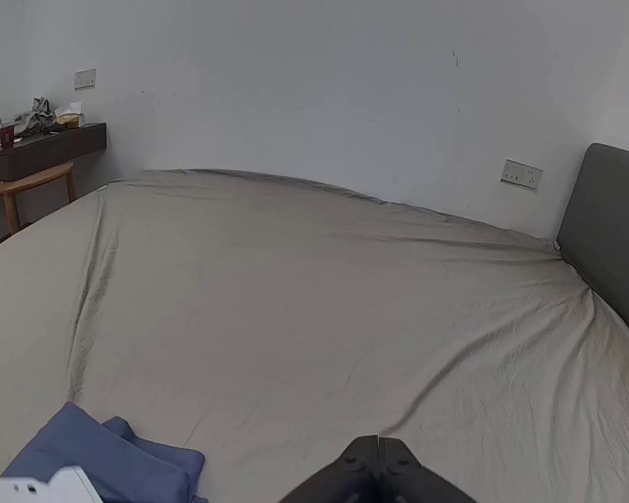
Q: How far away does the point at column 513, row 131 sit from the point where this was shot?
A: Somewhere near 117.9 cm.
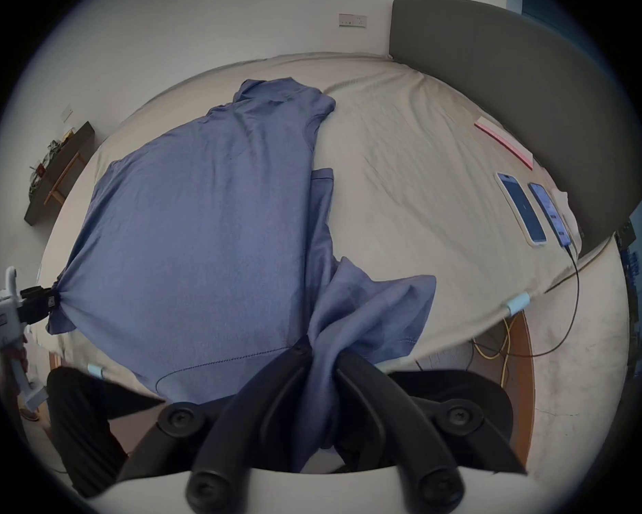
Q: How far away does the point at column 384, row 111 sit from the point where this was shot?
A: Somewhere near 31.8 cm.
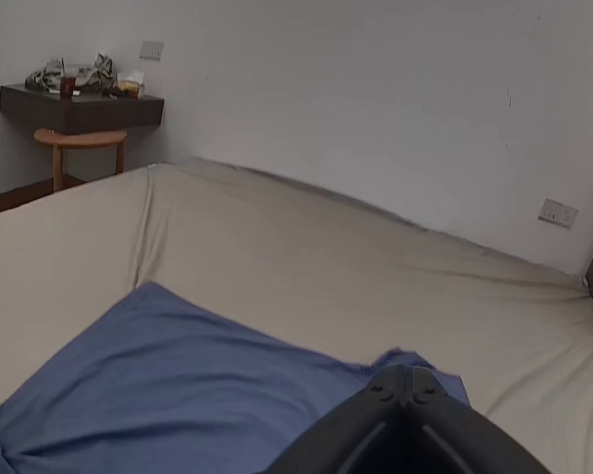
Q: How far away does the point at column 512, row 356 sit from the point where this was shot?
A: Somewhere near 63.5 cm.
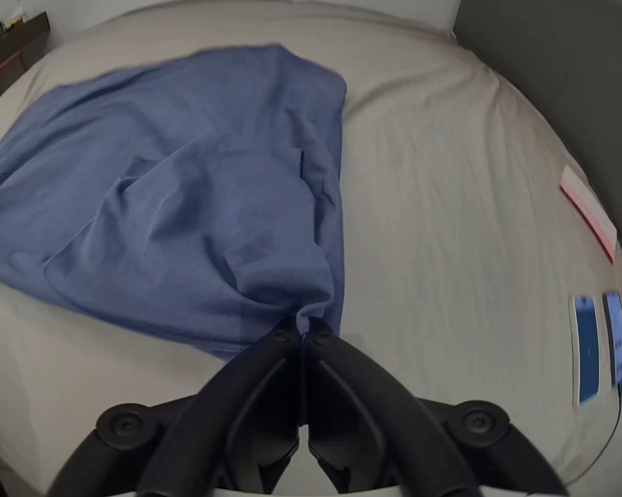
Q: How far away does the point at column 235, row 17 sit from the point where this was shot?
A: Somewhere near 52.4 cm.
